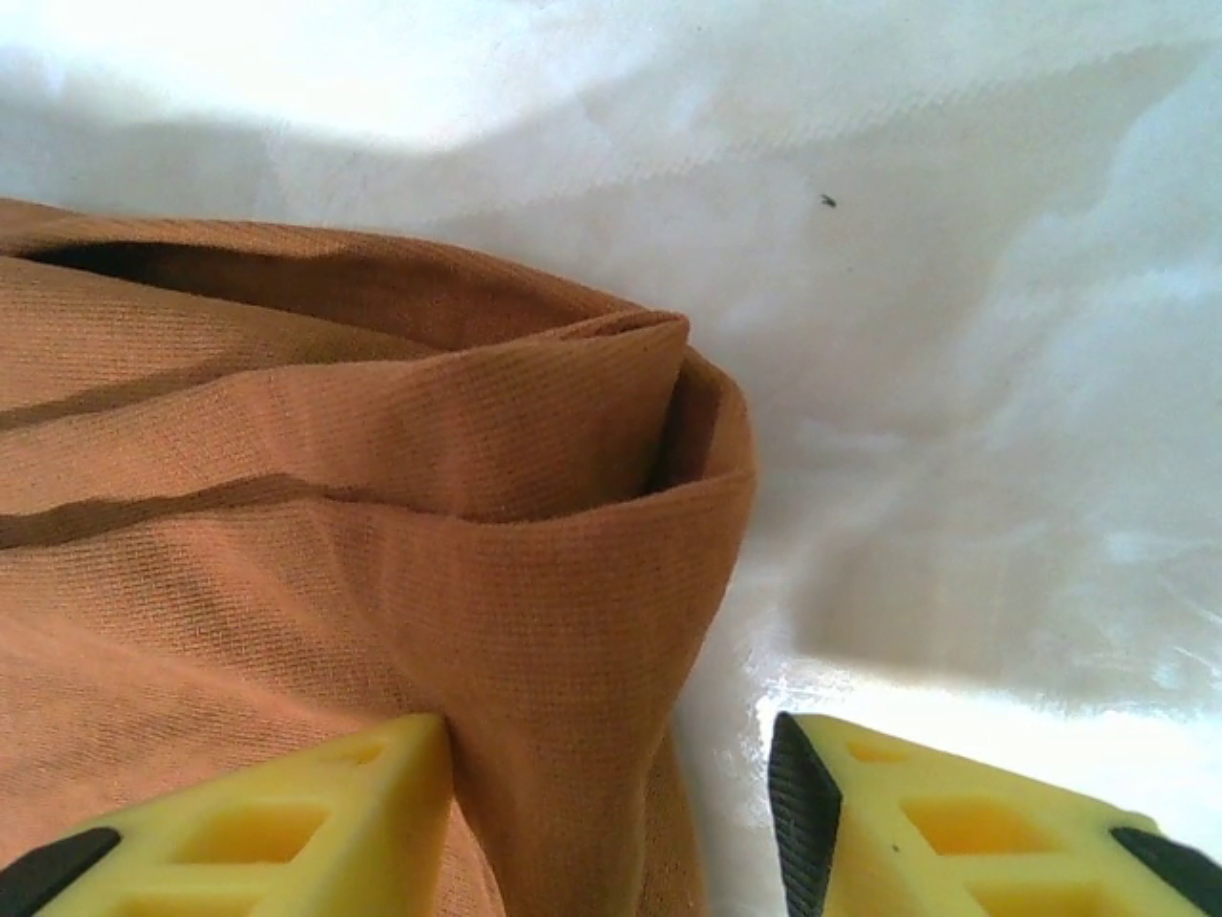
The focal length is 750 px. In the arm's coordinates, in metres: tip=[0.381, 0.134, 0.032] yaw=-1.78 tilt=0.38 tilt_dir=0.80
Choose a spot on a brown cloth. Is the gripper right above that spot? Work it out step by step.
Brown cloth: pixel (337, 482)
Going straight down, the gripper lands at: (616, 750)
Offset right in the picture ≈ -0.038 m
Offset up in the picture ≈ 0.031 m
Picture right, in the arm's axes = (cos(yaw), sin(yaw)) = (cos(-1.78), sin(-1.78)) = (-0.208, -0.978)
Picture up, in the arm's axes = (-sin(yaw), cos(yaw)) = (0.978, -0.208)
Move = offset right × picture right + offset up × picture up = -0.038 × (-0.208, -0.978) + 0.031 × (0.978, -0.208) = (0.038, 0.031) m
Goal = tip + move = (0.381, 0.134) + (0.038, 0.031) = (0.419, 0.165) m
Length of the move = √(0.038² + 0.031²) = 0.049 m
Lined up (within 0.02 m)? 0.049 ≥ 0.02, so no
